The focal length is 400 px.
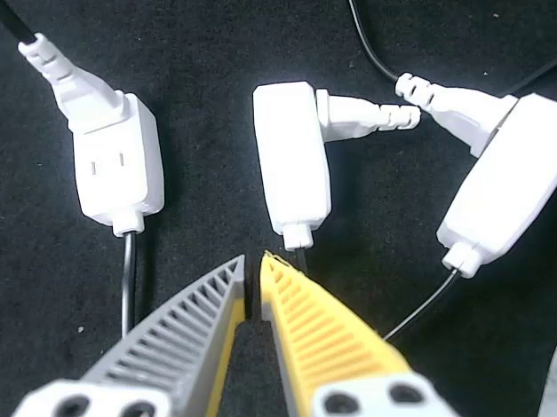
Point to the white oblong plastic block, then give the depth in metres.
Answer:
(292, 167), 0.131 metres

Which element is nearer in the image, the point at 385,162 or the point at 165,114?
the point at 385,162

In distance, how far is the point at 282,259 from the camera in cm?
14.9

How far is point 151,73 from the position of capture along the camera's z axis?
7.16 inches

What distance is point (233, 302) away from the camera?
113 mm

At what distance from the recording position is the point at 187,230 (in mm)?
159

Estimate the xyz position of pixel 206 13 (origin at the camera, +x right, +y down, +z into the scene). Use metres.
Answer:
(-0.033, -0.090, 0.186)

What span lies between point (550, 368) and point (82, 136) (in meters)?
0.178

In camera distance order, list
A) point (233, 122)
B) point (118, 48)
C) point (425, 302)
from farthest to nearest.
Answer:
1. point (118, 48)
2. point (233, 122)
3. point (425, 302)

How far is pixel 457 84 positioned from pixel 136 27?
14.6 cm

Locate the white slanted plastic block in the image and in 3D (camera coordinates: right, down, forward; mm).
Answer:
(505,193), at (61, -4, 112)

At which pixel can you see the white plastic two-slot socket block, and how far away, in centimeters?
(117, 167), 15.0 centimeters

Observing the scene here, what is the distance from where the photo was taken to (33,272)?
167 millimetres

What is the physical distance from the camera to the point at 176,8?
18.9 cm

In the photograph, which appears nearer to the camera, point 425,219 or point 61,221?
point 425,219

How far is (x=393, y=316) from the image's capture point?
0.139 meters

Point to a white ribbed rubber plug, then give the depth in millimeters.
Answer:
(362, 113), 137 millimeters

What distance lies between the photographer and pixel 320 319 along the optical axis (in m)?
0.101

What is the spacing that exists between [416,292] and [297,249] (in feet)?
0.141

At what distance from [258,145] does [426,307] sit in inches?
3.01

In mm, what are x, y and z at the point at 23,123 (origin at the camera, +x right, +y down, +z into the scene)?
(-120, -40, 188)
